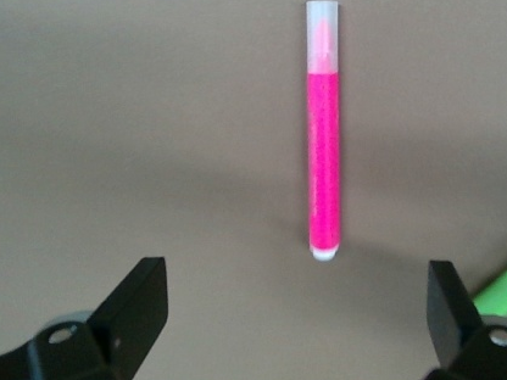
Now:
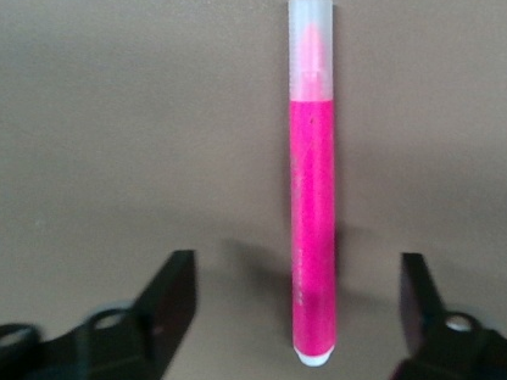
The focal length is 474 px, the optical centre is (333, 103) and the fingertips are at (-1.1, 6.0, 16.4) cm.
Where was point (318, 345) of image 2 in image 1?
[327, 243]
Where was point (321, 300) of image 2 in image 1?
[329, 213]
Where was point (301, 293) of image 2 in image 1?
[315, 209]
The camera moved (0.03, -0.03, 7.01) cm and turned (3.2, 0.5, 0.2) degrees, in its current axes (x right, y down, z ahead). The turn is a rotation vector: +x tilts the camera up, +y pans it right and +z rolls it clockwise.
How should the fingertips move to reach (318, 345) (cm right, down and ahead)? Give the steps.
Same point in image 1: (327, 243)
Lens distortion: small
Without the rotation = (327, 243) rotated by (-3.2, -0.5, -0.2) degrees = (323, 272)
Parallax in y = 272 - 345 = -73 px
Pixels from centre = 272 - 103 = 169 px
Depth = (focal length × move down - pixels from centre × move ahead) / parallax = (474 × (-0.03) - 169 × 7.01) / (-73) = (-14.22 - 1184.69) / (-73) = -1198.91 / (-73) = 16.4 cm
Right of the camera = (x - centre x) × depth / focal length = (318 - 333) × 16.4 / 474 = -0.5 cm
Down from the camera = (y - centre y) × depth / focal length = (345 - 103) × 16.4 / 474 = 8.4 cm
From the fingertips = (right, down, depth) - fingertips = (-0.5, 8.4, 16.4) - (-1.1, 6.0, 16.4) = (0.6, 2.4, 0.0) cm
Between the fingers? no
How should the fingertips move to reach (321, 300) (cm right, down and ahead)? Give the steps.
Same point in image 1: (329, 213)
Lens distortion: small
Without the rotation = (329, 213) rotated by (-3.2, -0.5, -0.2) degrees = (325, 241)
Parallax in y = 241 - 300 = -59 px
Pixels from centre = 241 - 103 = 138 px
Depth = (focal length × move down - pixels from centre × move ahead) / parallax = (474 × (-0.03) - 138 × 7.01) / (-59) = (-14.22 - 967.38) / (-59) = -981.6 / (-59) = 16.6 cm
Right of the camera = (x - centre x) × depth / focal length = (321 - 333) × 16.6 / 474 = -0.4 cm
Down from the camera = (y - centre y) × depth / focal length = (300 - 103) × 16.6 / 474 = 6.9 cm
From the fingertips = (right, down, depth) - fingertips = (-0.4, 6.9, 16.6) - (-1.1, 6.0, 16.4) = (0.7, 0.9, 0.2) cm
Between the fingers? maybe
